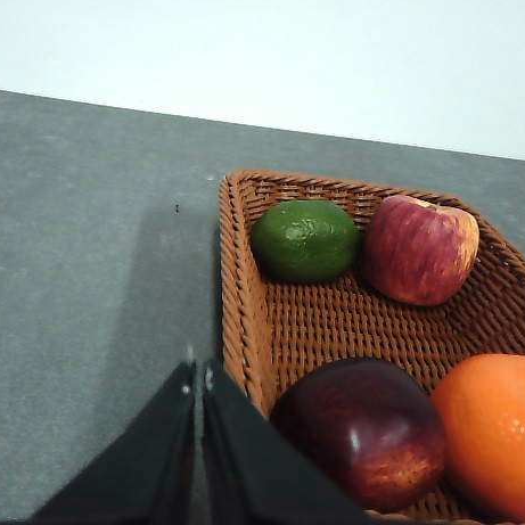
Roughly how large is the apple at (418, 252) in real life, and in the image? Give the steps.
Real size: about 6.7 cm
Edge pixels: (406, 302), (430, 204)
Size in the image = sqrt((430 - 406)^2 + (302 - 204)^2) = 101 px
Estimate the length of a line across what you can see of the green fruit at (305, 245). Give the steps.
Real size: about 5.6 cm
Edge pixels: (304, 201), (307, 282)
Size in the image = sqrt((307 - 304)^2 + (282 - 201)^2) = 81 px
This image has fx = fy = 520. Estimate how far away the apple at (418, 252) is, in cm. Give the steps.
Depth = focal length * real size / size in the image = 520 * 6.7 / 101 = 34.5 cm
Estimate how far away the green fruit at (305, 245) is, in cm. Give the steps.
Depth = focal length * real size / size in the image = 520 * 5.6 / 81 = 36.0 cm
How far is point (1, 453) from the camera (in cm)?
23.7
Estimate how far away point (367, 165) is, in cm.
64.9
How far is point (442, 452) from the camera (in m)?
0.201
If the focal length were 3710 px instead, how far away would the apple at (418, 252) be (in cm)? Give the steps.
Depth = focal length * real size / size in the image = 3710 * 6.7 / 101 = 246.1 cm
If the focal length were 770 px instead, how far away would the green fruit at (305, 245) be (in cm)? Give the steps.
Depth = focal length * real size / size in the image = 770 * 5.6 / 81 = 53.2 cm
